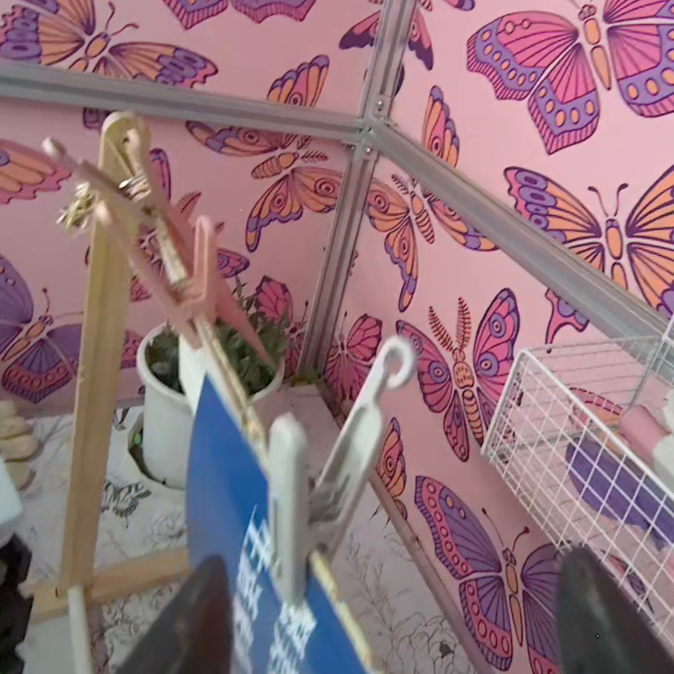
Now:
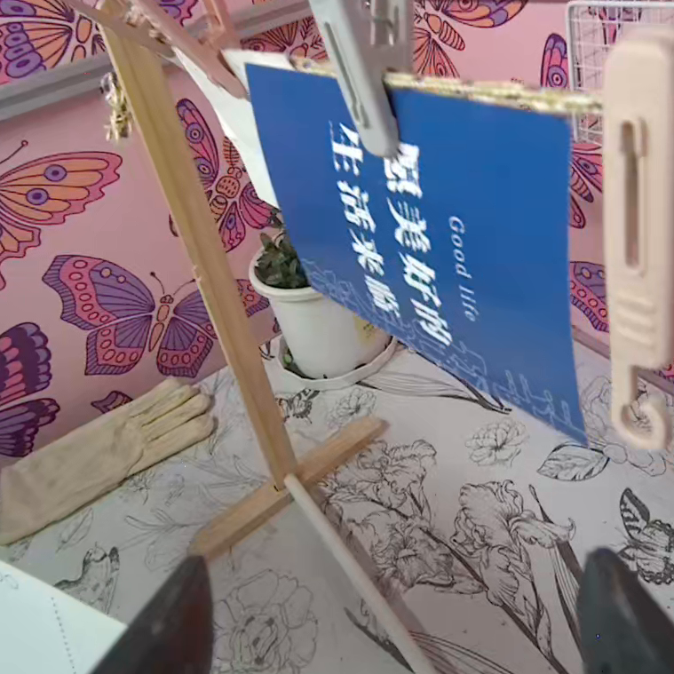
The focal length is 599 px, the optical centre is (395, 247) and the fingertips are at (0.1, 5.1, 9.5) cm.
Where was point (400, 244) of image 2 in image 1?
[270, 658]
